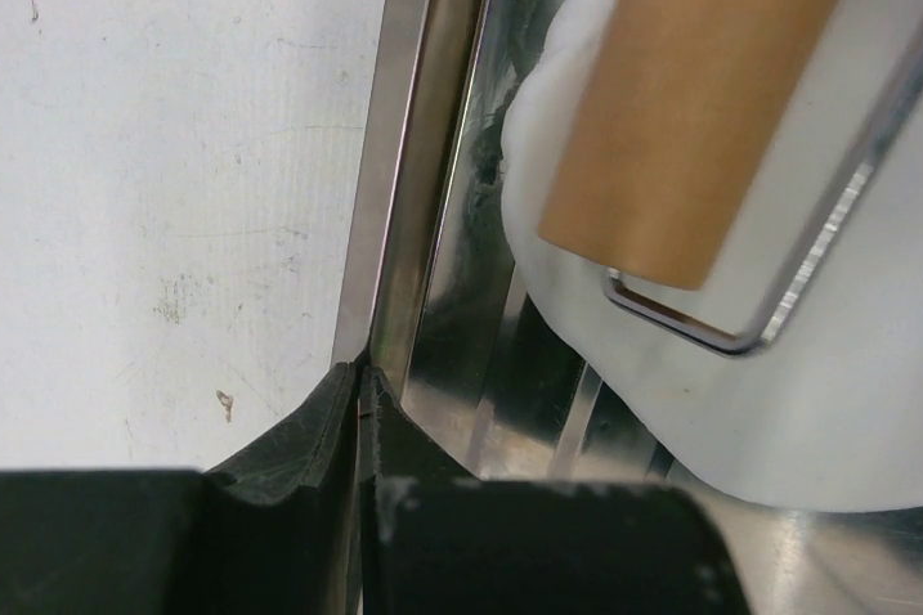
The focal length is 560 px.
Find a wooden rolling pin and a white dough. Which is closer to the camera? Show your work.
Wooden rolling pin: pixel (703, 55), depth ≈ 8.0 cm
White dough: pixel (794, 425), depth ≈ 11.1 cm
Compare the depths: 8.0 < 11.1
Answer: wooden rolling pin
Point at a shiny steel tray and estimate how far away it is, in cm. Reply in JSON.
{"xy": [506, 396], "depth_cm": 14.5}
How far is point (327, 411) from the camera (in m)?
0.11
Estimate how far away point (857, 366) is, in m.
0.10
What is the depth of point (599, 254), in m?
0.10
